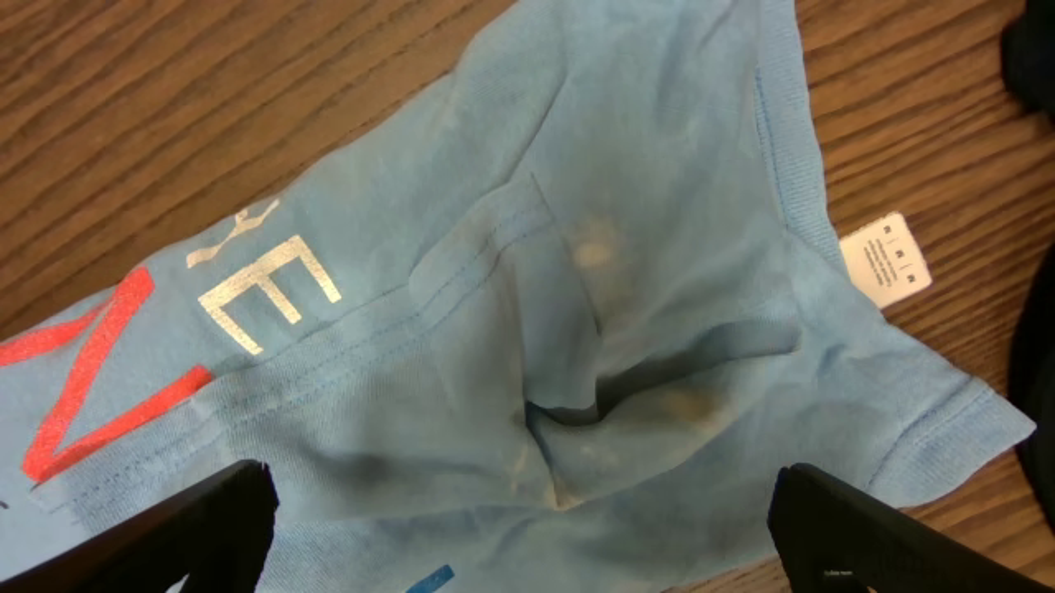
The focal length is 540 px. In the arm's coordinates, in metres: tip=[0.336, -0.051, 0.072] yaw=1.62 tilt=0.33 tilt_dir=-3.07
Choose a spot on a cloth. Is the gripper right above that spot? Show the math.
Cloth: at (529, 330)
Where the gripper would land: (524, 393)
Offset right in the picture ≈ 0.001 m
Offset up in the picture ≈ 0.019 m
Picture right, in the arm's axes = (cos(yaw), sin(yaw)) = (cos(1.62), sin(1.62)) = (-0.049, 0.999)
Picture up, in the arm's axes = (-sin(yaw), cos(yaw)) = (-0.999, -0.049)
Move = offset right × picture right + offset up × picture up = 0.001 × (-0.049, 0.999) + 0.019 × (-0.999, -0.049) = (-0.019, 0.000) m
New position = tip + move = (0.336, -0.051) + (-0.019, 0.000) = (0.317, -0.051) m
Distance to move = √((-0.019)² + 0.000²) = 0.019 m
Lined up (within 0.02 m)? 0.019 < 0.02, so yes
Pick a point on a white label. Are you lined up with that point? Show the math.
White label: at (881, 249)
Where the gripper would land: (524, 393)
Offset right in the picture ≈ 0.113 m
Offset up in the picture ≈ 0.042 m
Picture right, in the arm's axes = (cos(yaw), sin(yaw)) = (cos(1.62), sin(1.62)) = (-0.049, 0.999)
Picture up, in the arm's axes = (-sin(yaw), cos(yaw)) = (-0.999, -0.049)
Move = offset right × picture right + offset up × picture up = 0.113 × (-0.049, 0.999) + 0.042 × (-0.999, -0.049) = (-0.047, 0.111) m
New position = tip + move = (0.336, -0.051) + (-0.047, 0.111) = (0.289, 0.060) m
Distance to move = √((-0.047)² + 0.111²) = 0.121 m
Lined up (within 0.02 m)? 0.121 ≥ 0.02, so no
